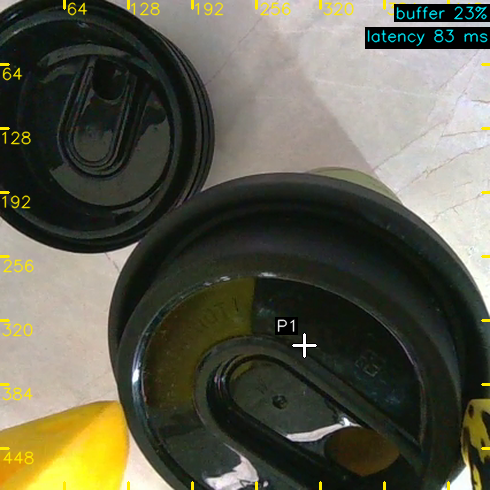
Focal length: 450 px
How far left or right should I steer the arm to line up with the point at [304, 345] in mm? right 2 mm
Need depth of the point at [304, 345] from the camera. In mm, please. 89 mm
